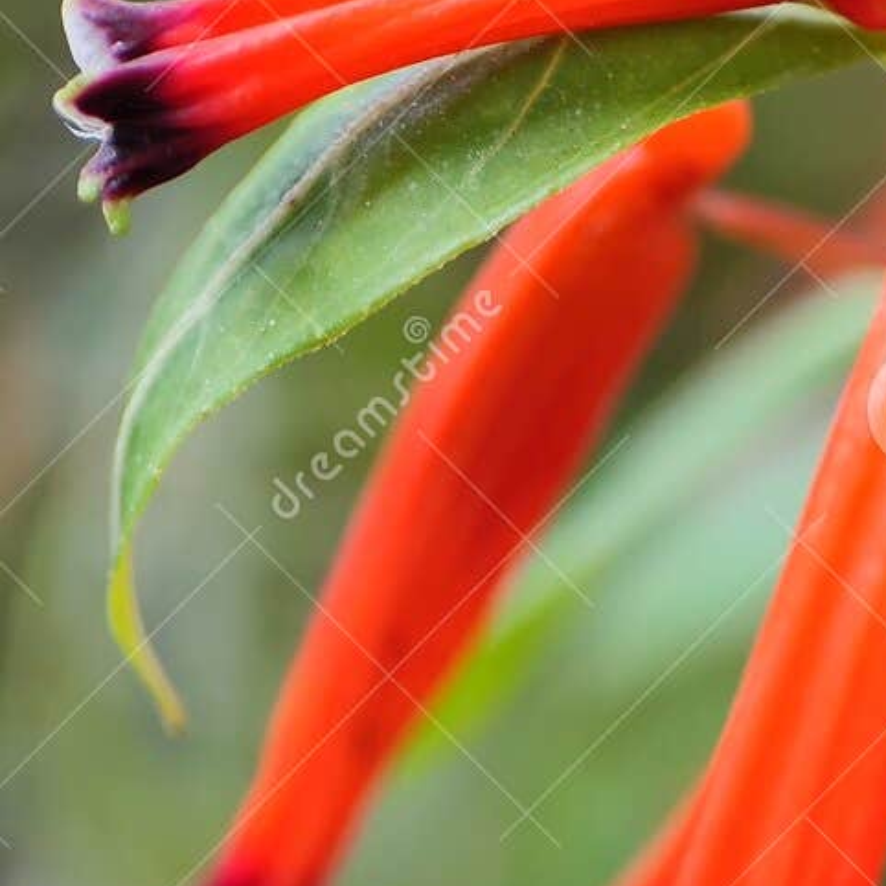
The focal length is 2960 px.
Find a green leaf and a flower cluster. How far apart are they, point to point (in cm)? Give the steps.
Green leaf: pixel (405, 212), depth ~ 5.2 cm
Flower cluster: pixel (833, 644), depth ~ 5.3 cm
Gap across the image ~ 1.1 cm
Depth gap = 5.3 - 5.2 = 0.1 cm
Total distance = sqrt(gap across the image**2 + depth gap**2) = sqrt(1.1**2 + 0.1**2) = 1.1 cm
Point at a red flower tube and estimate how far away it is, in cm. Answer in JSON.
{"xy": [793, 829], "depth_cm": 5.2}
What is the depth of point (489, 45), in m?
0.052
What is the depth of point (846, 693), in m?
0.052
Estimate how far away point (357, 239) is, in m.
0.052
